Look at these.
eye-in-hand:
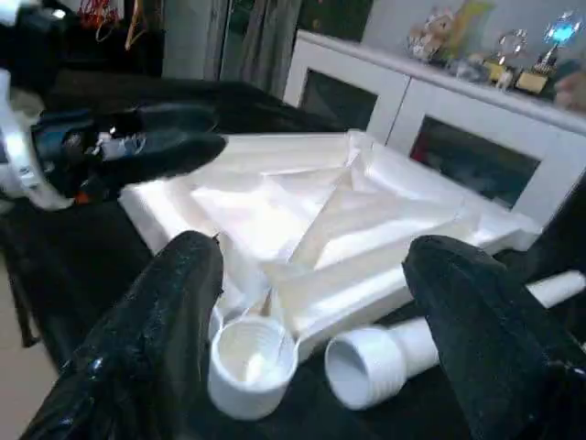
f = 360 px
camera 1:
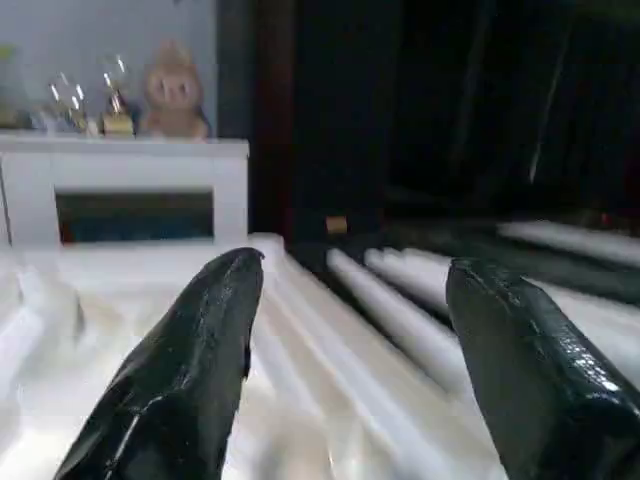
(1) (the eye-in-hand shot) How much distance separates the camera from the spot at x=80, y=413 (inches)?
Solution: 2
